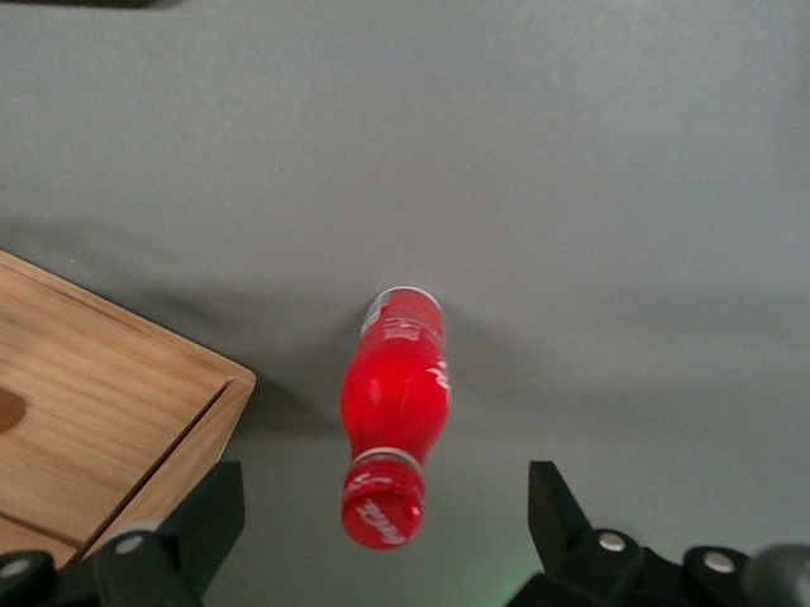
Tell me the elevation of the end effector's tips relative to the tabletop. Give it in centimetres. 18.0cm
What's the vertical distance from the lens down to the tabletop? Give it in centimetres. 31.0cm
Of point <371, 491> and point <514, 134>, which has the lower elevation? point <514, 134>
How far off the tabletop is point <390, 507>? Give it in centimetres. 18.1cm
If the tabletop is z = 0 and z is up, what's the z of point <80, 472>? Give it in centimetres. 13.9cm
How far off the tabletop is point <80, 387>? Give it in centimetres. 9.2cm
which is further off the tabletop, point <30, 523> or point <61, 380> point <30, 523>
